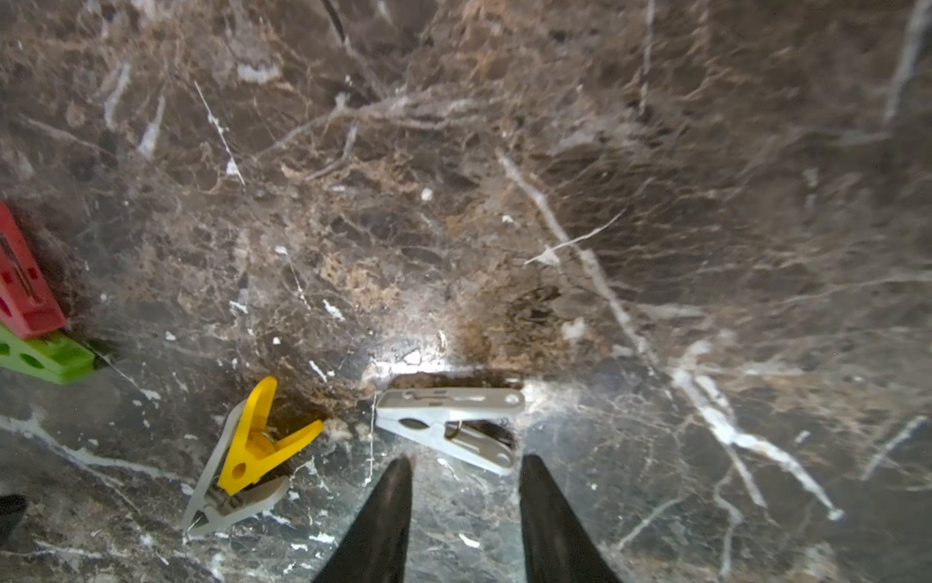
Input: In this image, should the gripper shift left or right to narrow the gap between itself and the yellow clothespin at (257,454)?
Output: left
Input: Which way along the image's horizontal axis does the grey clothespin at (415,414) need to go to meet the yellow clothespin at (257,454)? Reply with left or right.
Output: left
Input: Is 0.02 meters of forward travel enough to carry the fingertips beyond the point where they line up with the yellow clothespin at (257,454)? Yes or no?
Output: no
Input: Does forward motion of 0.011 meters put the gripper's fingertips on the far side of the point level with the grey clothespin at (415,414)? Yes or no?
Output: no
